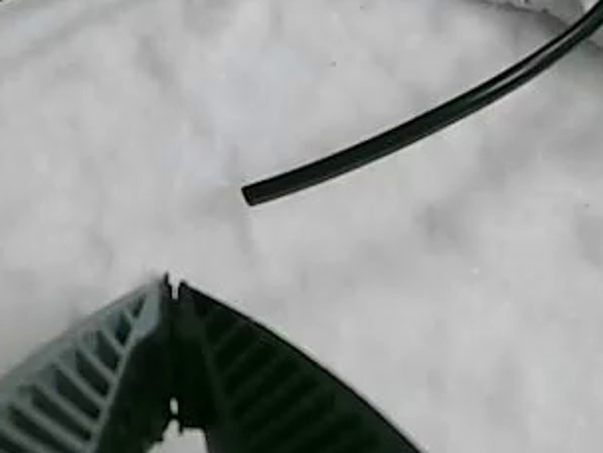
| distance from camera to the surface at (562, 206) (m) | 0.150 |
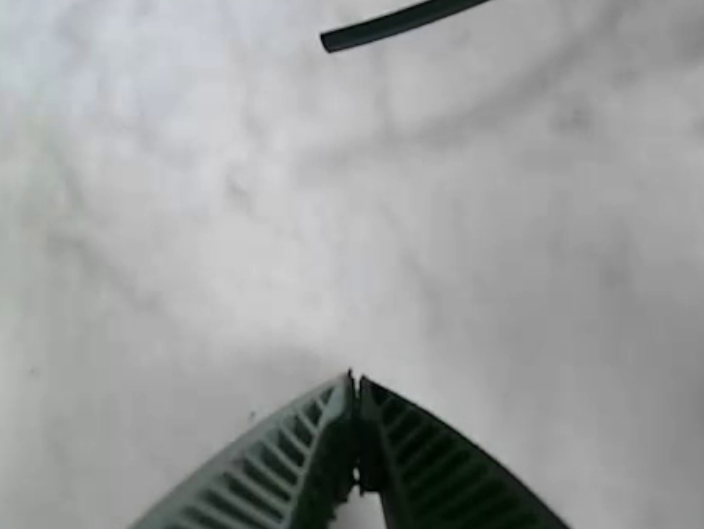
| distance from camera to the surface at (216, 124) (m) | 0.137 |
